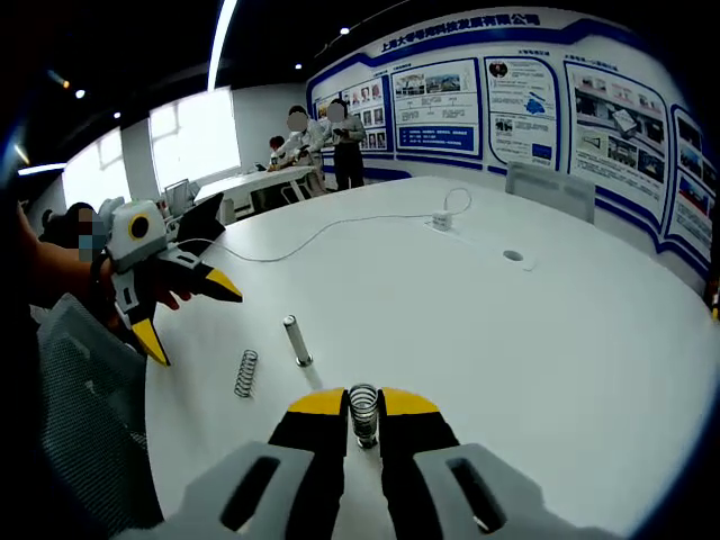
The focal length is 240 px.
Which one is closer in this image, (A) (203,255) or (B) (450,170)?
(A) (203,255)

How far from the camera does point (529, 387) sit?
0.167 meters

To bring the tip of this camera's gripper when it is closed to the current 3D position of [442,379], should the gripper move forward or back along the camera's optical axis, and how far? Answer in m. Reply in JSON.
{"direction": "forward", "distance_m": 0.069}

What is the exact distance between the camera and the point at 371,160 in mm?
3148

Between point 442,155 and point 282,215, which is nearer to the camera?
point 282,215

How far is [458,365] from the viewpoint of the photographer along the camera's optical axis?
20.6 centimetres

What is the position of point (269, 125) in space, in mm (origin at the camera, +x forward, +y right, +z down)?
(3618, -1833, -2947)

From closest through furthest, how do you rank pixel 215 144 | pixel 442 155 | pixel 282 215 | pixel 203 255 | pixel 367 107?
pixel 203 255 → pixel 282 215 → pixel 442 155 → pixel 367 107 → pixel 215 144

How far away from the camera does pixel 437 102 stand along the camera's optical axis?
1.894m

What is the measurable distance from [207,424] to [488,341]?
29.8 cm

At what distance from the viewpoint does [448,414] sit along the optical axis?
164mm

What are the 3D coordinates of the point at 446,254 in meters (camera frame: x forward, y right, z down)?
(0.393, 0.141, -0.040)

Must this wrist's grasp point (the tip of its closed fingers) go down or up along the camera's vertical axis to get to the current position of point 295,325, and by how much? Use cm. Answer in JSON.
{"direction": "up", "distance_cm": 2.1}

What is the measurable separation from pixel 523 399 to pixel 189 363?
358 mm

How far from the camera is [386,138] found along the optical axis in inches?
107.23

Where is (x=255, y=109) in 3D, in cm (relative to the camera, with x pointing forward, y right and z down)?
(330.8, -205.7, -319.5)

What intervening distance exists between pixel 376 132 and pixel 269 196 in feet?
5.470

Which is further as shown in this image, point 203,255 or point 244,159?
point 244,159

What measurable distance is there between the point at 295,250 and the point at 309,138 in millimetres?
2287

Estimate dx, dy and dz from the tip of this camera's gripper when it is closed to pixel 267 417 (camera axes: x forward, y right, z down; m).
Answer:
(0.043, -0.089, 0.060)

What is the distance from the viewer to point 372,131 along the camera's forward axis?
9.318ft

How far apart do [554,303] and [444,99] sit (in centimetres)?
246.5

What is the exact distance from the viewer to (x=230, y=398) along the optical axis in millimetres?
182

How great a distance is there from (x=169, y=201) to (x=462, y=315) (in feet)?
12.591

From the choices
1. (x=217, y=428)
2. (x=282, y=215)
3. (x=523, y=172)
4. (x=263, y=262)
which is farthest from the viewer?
(x=523, y=172)

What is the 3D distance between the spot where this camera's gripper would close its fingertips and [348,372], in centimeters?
9.2

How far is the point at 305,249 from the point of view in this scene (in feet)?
1.475
